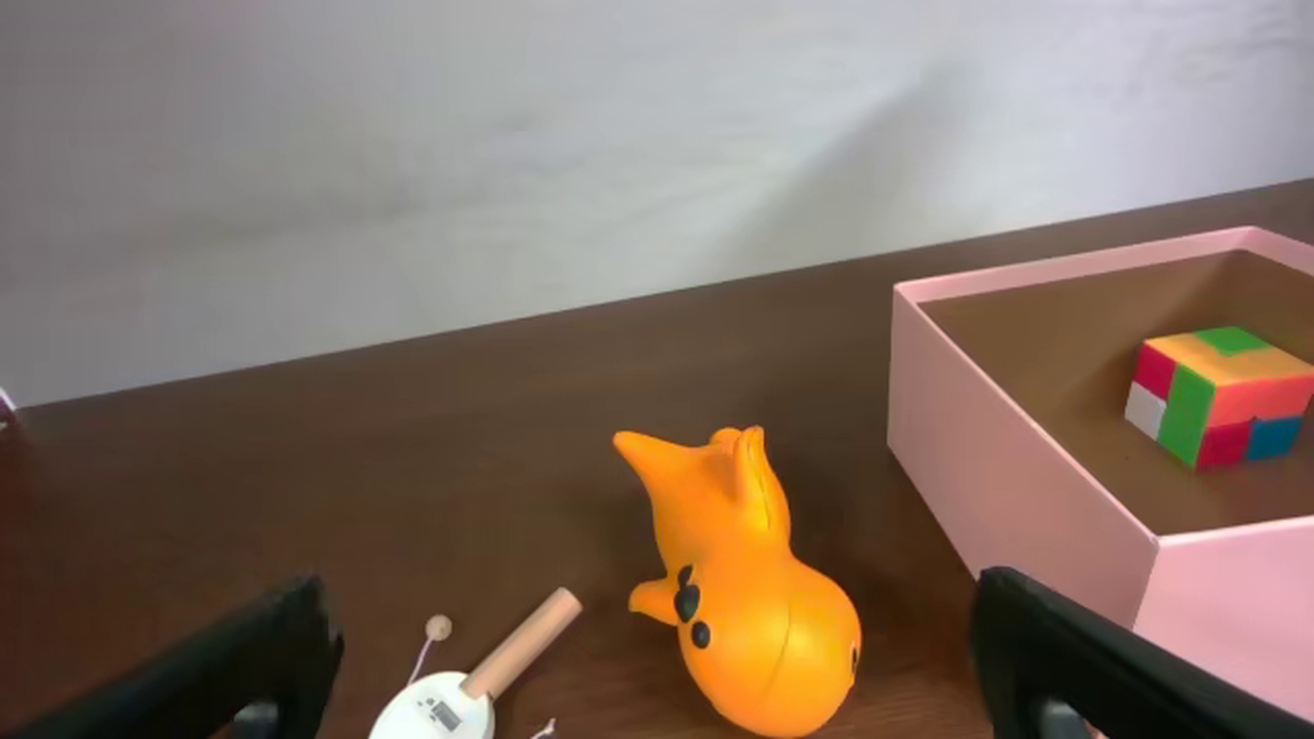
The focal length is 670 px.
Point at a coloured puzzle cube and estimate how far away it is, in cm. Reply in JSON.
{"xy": [1220, 393], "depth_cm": 30.6}
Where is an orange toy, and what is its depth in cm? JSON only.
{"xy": [760, 612], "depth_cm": 22.3}
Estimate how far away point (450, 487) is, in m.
0.414
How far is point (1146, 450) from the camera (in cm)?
34.7
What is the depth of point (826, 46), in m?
0.553
